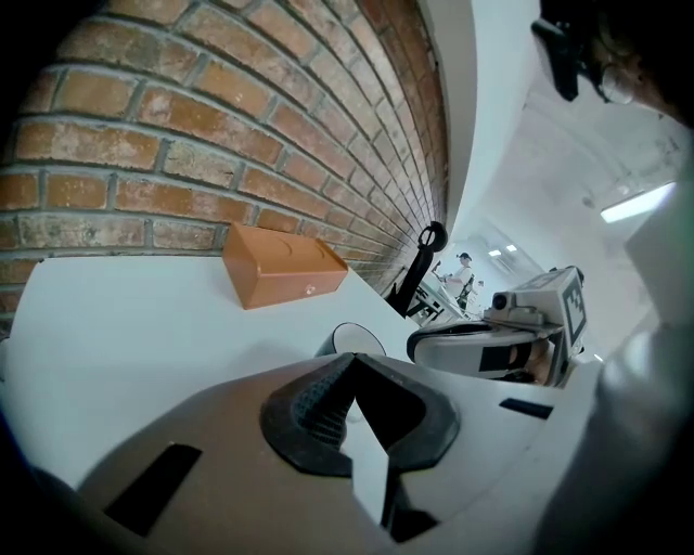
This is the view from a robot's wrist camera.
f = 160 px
Prompt: Give a pixel on the cup, and its distance along the optical axis in centimeters.
Response: column 350, row 338, 20.3 centimetres

Prompt: How far is pixel column 462, row 192 from me, looking through this camera?
Response: Around 82.5 centimetres.

